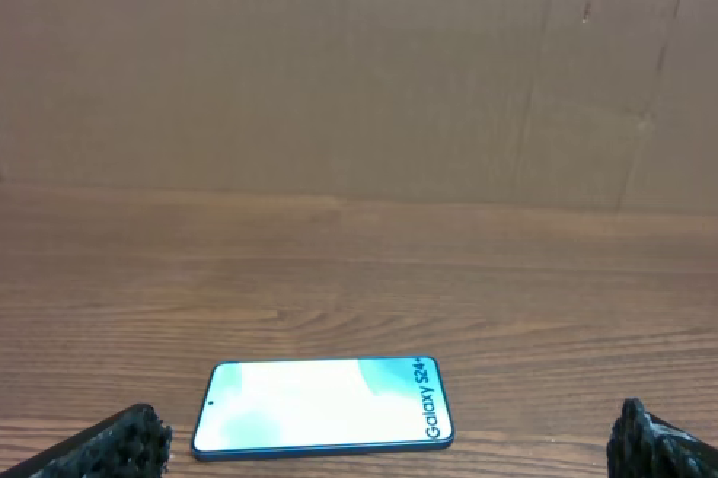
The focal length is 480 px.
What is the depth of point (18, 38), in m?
0.524
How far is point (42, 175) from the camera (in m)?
0.602
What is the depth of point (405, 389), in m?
0.318
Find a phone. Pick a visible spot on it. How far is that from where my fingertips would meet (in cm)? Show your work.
Where the fingertips would meet: pixel (389, 431), depth ≈ 9.5 cm
Phone: pixel (332, 405), depth ≈ 30.3 cm
Forward = object depth - fingertip depth = 30.3 - 9.5 = 20.8 cm
Right of the fingertips ≈ -3.9 cm
Down from the fingertips ≈ 5.7 cm
Straight-line distance = sqrt(forward^2 + right^2 + down^2) = sqrt(20.8^2 + (-3.9)^2 + 5.7^2) = 21.9 cm
